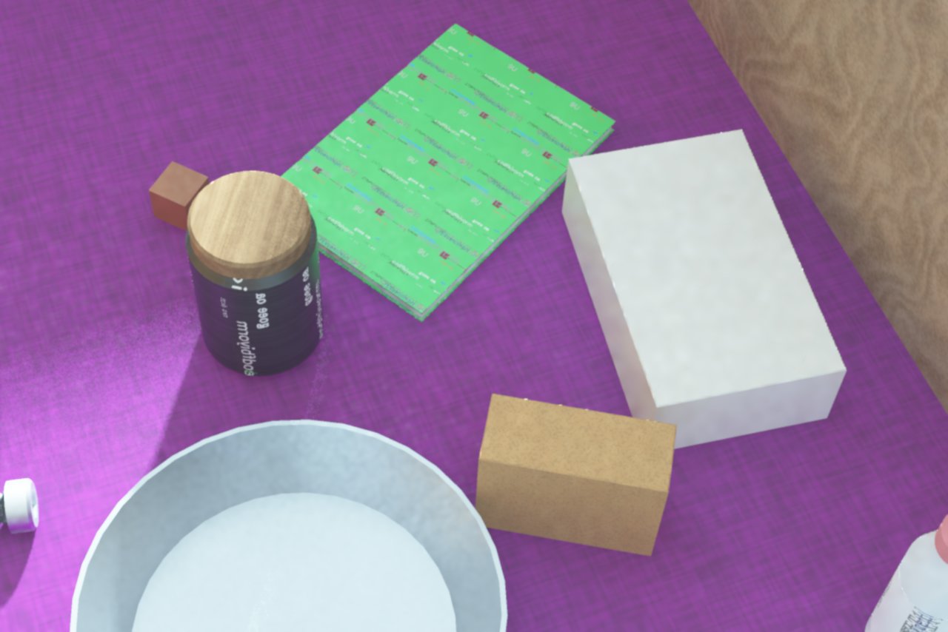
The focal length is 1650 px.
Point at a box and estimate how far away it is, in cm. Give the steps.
Pixel: (574, 474)
Endpoints: (479, 458), (668, 491)
Size in pixels = sqrt((668 - 479)**2 + (491 - 458)**2) = 192 px
Actual size ~ 10.7 cm
Depth = focal length * actual size / size in pixels = 1650 * 10.7 / 192 = 92.0 cm
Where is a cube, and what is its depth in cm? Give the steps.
Pixel: (176, 194)
Endpoints: (163, 219), (188, 168)
Size in pixels = sqrt((188 - 163)**2 + (219 - 168)**2) = 57 px
Actual size ~ 3.9 cm
Depth = focal length * actual size / size in pixels = 1650 * 3.9 / 57 = 112.9 cm
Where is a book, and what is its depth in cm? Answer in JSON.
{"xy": [441, 168], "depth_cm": 113.4}
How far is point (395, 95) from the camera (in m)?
1.170
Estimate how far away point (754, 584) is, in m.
0.978
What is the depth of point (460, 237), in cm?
110.2
